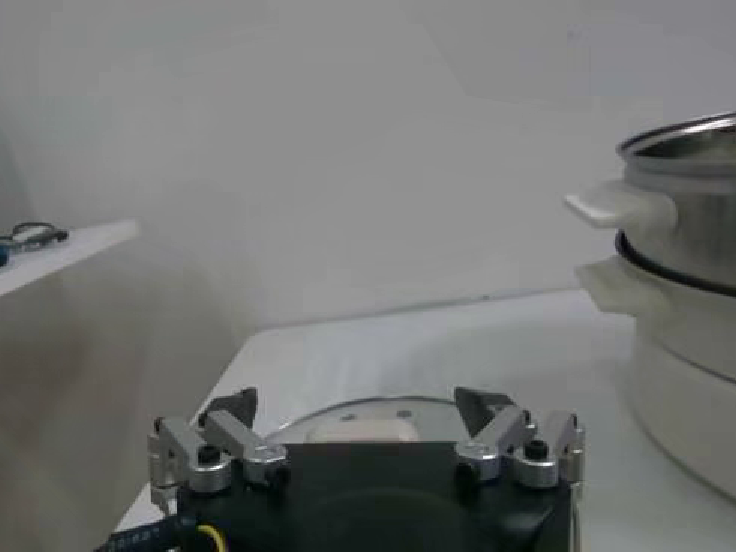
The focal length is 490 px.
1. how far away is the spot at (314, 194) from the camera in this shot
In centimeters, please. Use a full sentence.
From the lens, the spot at (314, 194) is about 69.2cm away.
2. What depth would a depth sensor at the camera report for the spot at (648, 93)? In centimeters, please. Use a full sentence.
The camera depth at the spot at (648, 93) is 62.5cm.
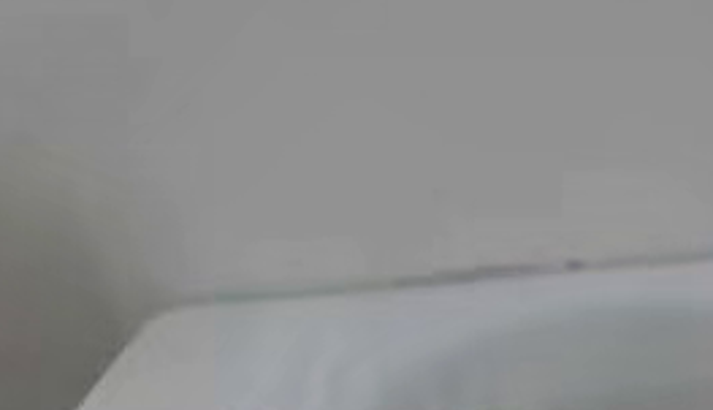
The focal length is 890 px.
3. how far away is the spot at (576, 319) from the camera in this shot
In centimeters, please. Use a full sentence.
From the lens, the spot at (576, 319) is about 62.6cm away.
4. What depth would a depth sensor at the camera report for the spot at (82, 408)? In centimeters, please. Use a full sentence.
The camera depth at the spot at (82, 408) is 58.8cm.
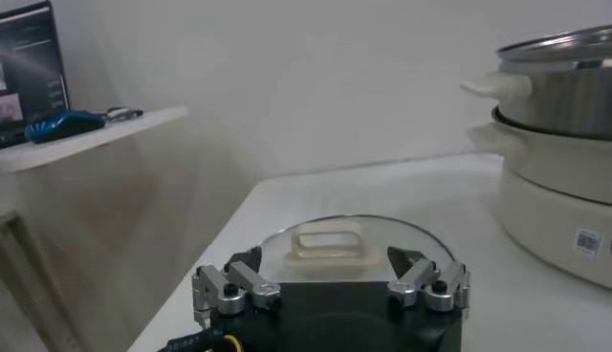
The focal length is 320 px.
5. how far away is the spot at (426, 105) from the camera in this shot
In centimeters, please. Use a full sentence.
From the lens, the spot at (426, 105) is about 65.9cm away.
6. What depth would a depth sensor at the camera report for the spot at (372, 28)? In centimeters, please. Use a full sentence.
The camera depth at the spot at (372, 28) is 62.4cm.
